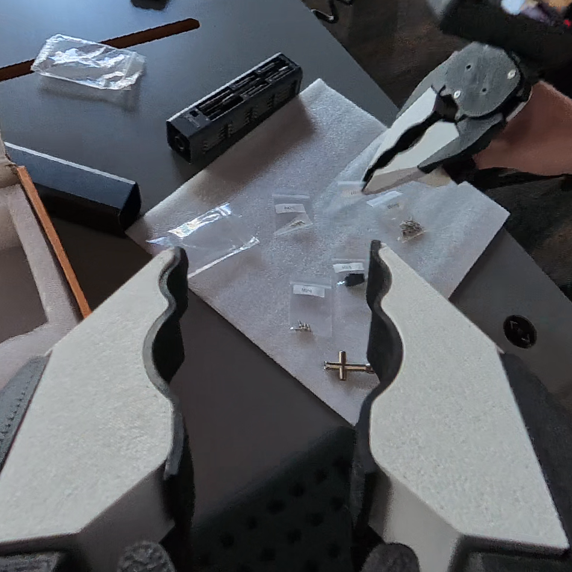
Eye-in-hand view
Compare the spot at x=222, y=373 with the spot at x=50, y=355: which one is closer to the camera? Answer: spot at x=50, y=355
Is it the case that the spot at x=267, y=270 is closer to the camera than the spot at x=372, y=275? Answer: No.
How far back from the lens is the spot at x=199, y=519 in centimeters? Answer: 36.5
Which of the spot at x=278, y=200 and the spot at x=198, y=450 is at the front, depth-wise? Answer: spot at x=198, y=450
In three-dimensional space, how far apart are the spot at x=278, y=200 and the spot at x=199, y=519 in centimeters? Answer: 30.8
